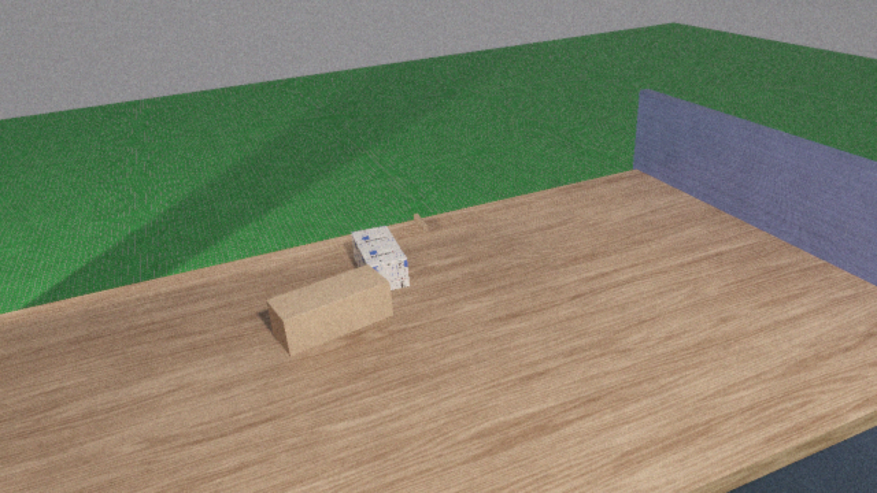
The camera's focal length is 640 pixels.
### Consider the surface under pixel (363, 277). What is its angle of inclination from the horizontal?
0°

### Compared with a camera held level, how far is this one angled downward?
28°

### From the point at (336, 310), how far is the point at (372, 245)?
169 mm

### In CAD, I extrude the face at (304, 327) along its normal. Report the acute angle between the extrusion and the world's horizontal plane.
0°

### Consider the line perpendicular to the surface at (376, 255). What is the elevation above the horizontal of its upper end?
90°

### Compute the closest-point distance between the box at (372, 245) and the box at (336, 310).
7 mm

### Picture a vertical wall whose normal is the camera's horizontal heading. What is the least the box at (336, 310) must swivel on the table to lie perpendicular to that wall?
58°

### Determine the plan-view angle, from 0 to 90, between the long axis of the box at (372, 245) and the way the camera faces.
17°

